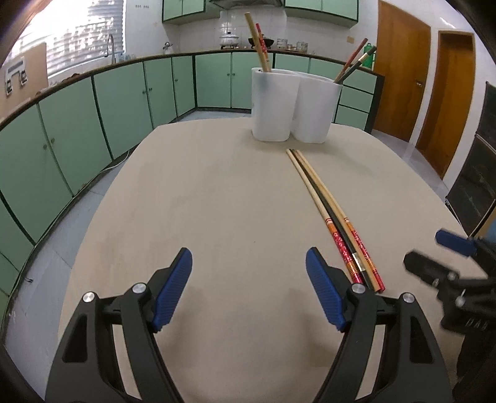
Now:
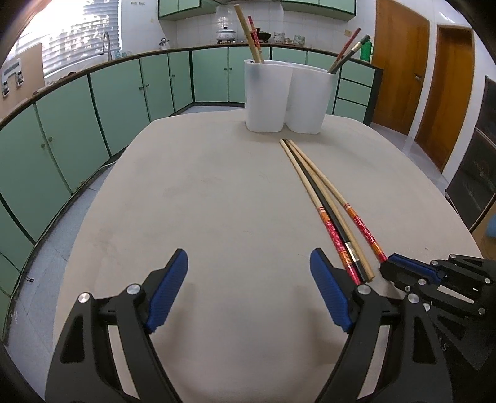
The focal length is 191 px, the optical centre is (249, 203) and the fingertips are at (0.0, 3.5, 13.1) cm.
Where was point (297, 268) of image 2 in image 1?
[300, 275]
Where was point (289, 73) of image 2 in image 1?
[296, 82]
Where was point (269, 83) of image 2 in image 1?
[277, 93]
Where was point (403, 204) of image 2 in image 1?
[404, 214]
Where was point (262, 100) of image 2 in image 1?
[269, 109]
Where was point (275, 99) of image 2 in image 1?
[282, 108]
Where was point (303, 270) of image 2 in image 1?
[303, 276]
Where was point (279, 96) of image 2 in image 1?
[286, 105]
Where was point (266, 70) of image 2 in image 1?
[274, 79]
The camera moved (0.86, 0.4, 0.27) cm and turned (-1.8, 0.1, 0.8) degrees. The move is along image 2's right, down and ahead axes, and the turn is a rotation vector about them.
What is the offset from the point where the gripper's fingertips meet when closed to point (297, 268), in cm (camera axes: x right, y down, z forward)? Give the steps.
Same point in image 1: (300, 275)
Lens distortion: small
Without the rotation = (300, 275) rotated by (1.8, -0.1, -0.8) degrees = (300, 267)
Parallax in x = 300 - 297 = 3 px, too small to triangulate
Depth by eye ≈ 13.7 cm
Right of the camera ≈ 3.7 cm
Down from the camera ≈ 5.0 cm
From the fingertips = (right, down, depth) - fingertips = (3.7, 5.0, 13.7) - (0.0, 3.5, 13.1) = (3.7, 1.5, 0.6) cm
Between the fingers? maybe
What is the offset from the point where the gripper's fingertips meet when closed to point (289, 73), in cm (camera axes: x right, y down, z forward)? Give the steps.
Same point in image 1: (296, 82)
Lens distortion: too large to triangulate
Depth by eye ≈ 22.7 cm
Right of the camera ≈ 5.8 cm
Down from the camera ≈ -18.9 cm
From the fingertips = (right, down, depth) - fingertips = (5.8, -18.9, 22.7) - (0.0, 3.5, 13.1) = (5.8, -22.4, 9.6) cm
Between the fingers? no
